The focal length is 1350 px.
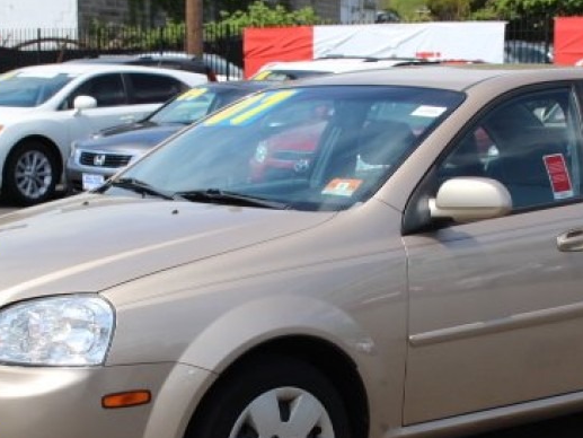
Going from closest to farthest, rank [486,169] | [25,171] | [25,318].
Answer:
[25,318], [486,169], [25,171]

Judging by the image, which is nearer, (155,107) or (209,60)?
(155,107)

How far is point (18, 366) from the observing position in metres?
4.19

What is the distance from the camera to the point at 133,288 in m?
4.31

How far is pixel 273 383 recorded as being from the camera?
447cm

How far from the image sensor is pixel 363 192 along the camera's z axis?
502 centimetres

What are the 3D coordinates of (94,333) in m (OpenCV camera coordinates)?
(-0.61, 0.36, 4.21)

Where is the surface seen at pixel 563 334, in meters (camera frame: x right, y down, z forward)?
(1.08, 0.46, 5.32)

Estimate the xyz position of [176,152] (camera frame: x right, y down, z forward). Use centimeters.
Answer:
(-49, -28, 585)

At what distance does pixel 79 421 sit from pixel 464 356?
157 centimetres

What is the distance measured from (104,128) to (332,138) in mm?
11766

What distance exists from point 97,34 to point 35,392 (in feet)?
106

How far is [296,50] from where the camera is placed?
2758cm

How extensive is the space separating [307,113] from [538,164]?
97 centimetres

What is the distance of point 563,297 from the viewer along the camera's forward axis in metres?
5.30

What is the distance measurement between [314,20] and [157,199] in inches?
1476

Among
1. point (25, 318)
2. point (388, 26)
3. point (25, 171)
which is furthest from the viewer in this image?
point (388, 26)

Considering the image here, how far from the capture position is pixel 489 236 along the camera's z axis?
5112mm

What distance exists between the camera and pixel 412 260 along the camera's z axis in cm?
488

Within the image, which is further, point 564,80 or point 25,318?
point 564,80

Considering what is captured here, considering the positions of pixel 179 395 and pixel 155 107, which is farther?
pixel 155 107

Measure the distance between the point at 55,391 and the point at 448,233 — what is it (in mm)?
1649

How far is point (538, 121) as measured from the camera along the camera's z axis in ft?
18.1
